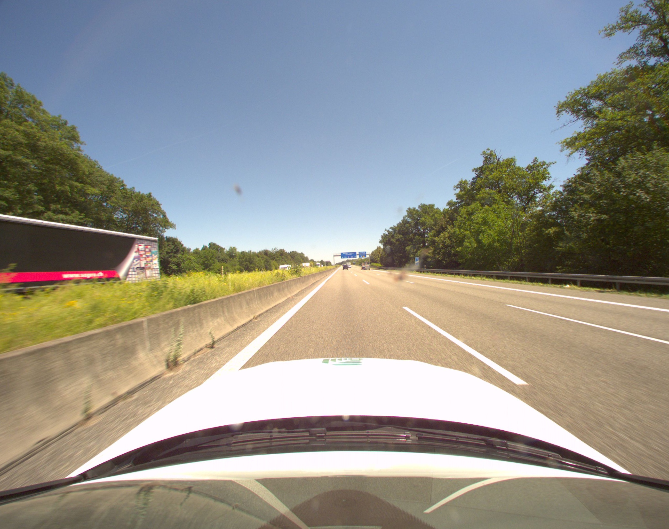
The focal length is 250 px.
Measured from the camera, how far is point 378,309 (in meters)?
8.66

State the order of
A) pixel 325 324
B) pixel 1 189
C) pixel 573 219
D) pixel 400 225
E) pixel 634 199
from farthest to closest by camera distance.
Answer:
pixel 400 225, pixel 1 189, pixel 573 219, pixel 634 199, pixel 325 324

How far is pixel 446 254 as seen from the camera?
149 ft

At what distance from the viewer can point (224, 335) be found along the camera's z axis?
5464mm

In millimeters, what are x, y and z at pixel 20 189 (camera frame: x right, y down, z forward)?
(-35459, -7990, 27800)

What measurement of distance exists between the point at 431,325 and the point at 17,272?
48.4 ft

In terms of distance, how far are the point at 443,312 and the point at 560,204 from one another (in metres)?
22.7

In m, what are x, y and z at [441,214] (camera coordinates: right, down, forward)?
(24.26, -11.38, 59.44)

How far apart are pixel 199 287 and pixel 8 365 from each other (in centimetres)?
367

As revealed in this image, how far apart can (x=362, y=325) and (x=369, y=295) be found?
648 cm

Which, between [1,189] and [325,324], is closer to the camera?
[325,324]

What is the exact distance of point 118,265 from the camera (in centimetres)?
1373

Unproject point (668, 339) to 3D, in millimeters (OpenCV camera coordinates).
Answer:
(6329, 1440, 4809)

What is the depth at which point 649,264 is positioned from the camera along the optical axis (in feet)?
47.6

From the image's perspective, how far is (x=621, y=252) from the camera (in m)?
15.3

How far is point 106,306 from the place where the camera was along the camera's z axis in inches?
137

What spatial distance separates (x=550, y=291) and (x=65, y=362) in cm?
1702

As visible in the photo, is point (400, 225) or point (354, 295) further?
point (400, 225)

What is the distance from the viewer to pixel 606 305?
850 cm

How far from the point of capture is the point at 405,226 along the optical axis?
7317 centimetres

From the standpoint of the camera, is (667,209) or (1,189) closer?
(667,209)

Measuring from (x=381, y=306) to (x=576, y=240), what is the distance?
1745 centimetres

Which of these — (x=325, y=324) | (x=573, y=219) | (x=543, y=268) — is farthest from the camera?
(x=543, y=268)
